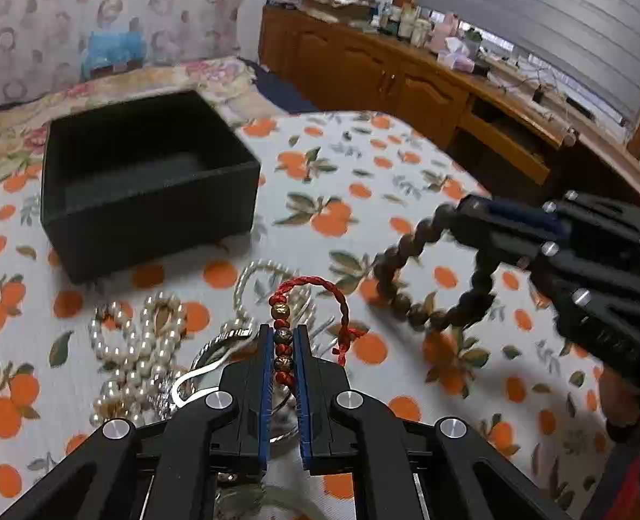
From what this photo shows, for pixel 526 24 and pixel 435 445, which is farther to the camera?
pixel 526 24

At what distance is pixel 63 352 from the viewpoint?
5.36 inches

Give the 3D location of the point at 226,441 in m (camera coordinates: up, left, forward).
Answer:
(-0.044, 0.021, 0.069)

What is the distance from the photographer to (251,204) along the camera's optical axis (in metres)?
0.21

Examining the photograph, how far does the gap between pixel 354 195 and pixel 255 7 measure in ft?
7.18

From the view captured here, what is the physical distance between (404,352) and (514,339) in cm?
10.4

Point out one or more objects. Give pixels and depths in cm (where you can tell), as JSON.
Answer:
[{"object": "red cord bracelet", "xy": [328, 304]}, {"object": "wooden cabinet", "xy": [393, 68], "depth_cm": 128.8}, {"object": "open black box", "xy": [144, 179]}, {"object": "orange-print cloth", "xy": [393, 166], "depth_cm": 33.5}]

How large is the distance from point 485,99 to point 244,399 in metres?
1.38

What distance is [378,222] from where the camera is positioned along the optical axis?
0.876 ft

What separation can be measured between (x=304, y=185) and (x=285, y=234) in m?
0.06

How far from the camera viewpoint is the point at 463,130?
46.63 inches

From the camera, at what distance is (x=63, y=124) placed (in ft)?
0.60

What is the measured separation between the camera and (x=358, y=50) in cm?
137.5

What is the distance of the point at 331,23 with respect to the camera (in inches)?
55.76

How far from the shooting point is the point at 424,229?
6.66 inches

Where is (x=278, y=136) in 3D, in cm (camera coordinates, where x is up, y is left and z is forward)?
(12.6, 4.1, 32.0)

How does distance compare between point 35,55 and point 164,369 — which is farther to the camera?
point 35,55

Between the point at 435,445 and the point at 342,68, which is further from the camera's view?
the point at 342,68
